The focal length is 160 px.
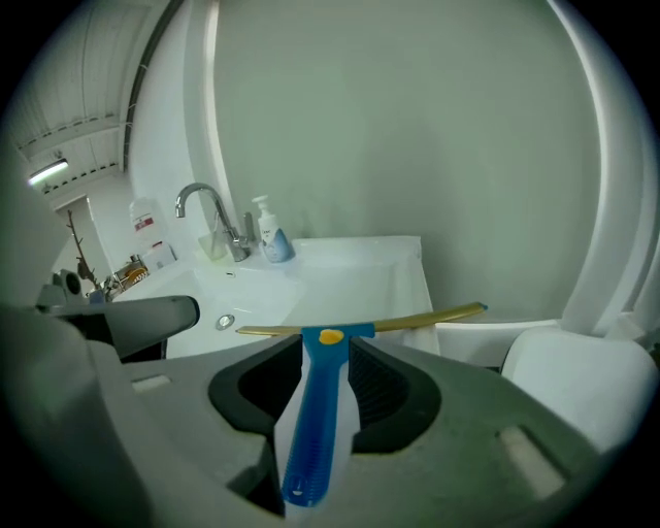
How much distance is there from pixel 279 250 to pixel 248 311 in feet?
0.786

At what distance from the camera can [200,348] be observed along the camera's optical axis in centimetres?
34.8

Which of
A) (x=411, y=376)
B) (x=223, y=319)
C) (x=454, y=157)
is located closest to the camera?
(x=411, y=376)

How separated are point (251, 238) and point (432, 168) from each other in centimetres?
52.6

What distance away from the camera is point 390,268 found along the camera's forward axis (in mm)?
315

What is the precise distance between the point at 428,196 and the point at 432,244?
13.5 centimetres

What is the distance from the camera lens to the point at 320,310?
0.854 ft

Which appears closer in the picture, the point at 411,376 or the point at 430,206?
the point at 411,376

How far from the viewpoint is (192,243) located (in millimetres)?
713

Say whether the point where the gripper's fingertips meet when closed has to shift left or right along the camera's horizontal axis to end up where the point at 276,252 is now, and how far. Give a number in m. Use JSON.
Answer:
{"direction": "left", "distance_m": 0.120}

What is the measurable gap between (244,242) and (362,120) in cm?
46.9

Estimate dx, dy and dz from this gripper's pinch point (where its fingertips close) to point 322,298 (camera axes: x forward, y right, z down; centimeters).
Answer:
(18.1, -0.5, 1.5)

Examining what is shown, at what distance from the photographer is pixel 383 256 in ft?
1.077

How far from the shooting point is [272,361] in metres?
0.063

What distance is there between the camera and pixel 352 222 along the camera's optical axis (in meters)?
0.461

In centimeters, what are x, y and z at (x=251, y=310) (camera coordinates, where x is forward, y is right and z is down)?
(44.1, -23.9, 15.0)

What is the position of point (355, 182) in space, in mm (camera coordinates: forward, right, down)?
(404, 75, -226)

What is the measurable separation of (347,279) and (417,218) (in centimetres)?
26.1

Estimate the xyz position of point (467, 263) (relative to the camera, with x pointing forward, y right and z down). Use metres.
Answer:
(0.366, 0.406, 0.003)

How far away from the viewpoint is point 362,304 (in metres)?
0.251

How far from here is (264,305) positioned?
0.422 metres

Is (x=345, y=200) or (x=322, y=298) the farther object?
(x=345, y=200)

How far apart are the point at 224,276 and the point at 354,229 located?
0.453m

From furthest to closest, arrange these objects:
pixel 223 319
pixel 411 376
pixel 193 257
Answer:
1. pixel 193 257
2. pixel 223 319
3. pixel 411 376

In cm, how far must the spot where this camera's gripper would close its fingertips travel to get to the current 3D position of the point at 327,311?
15.2

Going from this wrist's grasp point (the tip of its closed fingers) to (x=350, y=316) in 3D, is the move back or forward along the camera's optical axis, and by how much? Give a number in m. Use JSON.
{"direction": "forward", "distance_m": 0.129}

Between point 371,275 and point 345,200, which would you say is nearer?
point 371,275
